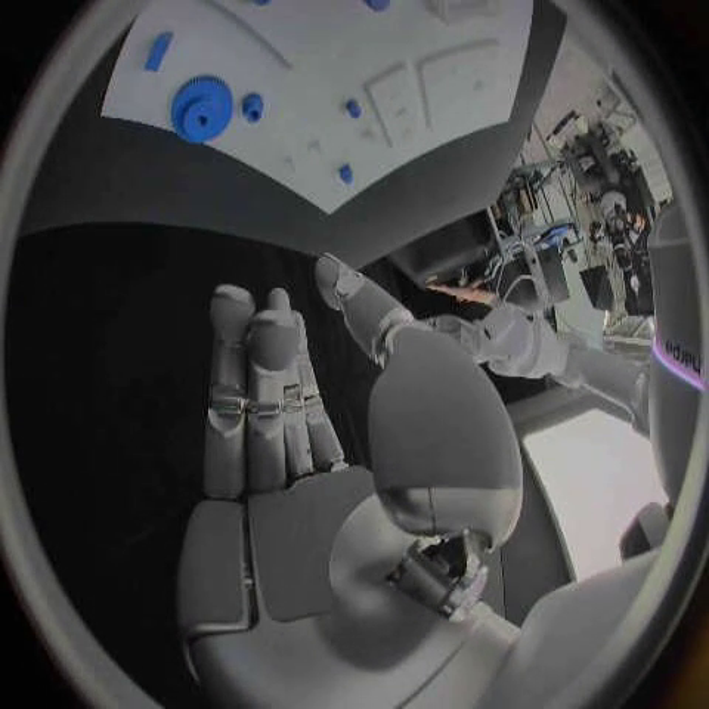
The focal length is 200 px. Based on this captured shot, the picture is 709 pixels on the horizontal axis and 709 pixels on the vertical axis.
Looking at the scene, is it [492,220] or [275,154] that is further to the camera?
[492,220]

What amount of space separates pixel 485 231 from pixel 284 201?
4.939 ft

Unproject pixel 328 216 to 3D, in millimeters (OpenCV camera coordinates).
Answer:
(-44, -243, 398)

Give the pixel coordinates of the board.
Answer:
(371, 90)

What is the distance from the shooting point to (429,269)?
1522 millimetres

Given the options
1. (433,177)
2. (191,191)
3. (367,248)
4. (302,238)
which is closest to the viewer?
(191,191)

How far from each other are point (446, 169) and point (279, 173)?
0.343 metres

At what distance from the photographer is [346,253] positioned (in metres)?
0.640

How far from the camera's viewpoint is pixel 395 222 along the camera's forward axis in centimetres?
52.9

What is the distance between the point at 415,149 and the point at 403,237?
16.45 inches

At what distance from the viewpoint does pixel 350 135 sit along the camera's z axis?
0.208 m

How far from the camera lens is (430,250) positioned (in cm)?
145.8

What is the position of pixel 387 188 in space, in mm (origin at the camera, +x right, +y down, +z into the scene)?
(82, -280, 361)

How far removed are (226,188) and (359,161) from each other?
0.673 ft

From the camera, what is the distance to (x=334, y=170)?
26.7 cm

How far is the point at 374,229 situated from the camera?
1.770ft

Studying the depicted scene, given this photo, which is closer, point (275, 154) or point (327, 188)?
point (275, 154)

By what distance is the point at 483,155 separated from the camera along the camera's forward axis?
0.287 m
